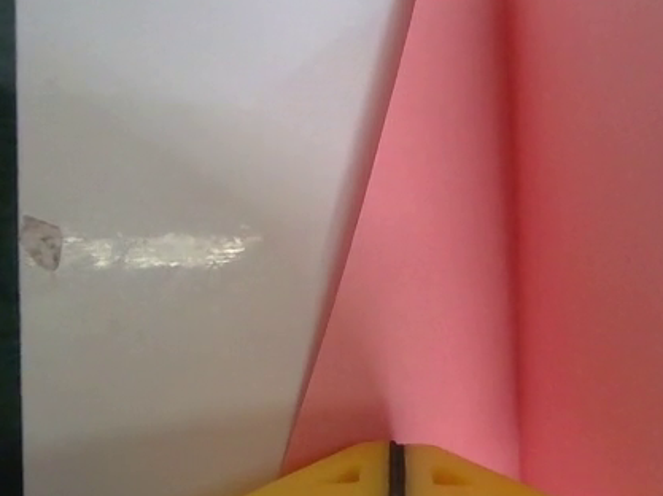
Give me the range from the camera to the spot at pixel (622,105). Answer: 0.081 m
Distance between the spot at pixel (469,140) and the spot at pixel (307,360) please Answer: 0.043 m
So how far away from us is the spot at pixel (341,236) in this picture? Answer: 0.089 m
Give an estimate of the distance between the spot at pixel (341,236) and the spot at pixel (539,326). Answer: 0.039 m
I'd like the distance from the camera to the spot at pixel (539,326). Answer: 0.102 m
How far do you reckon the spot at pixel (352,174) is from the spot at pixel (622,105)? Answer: 0.038 m
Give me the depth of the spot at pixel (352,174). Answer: 0.089 m
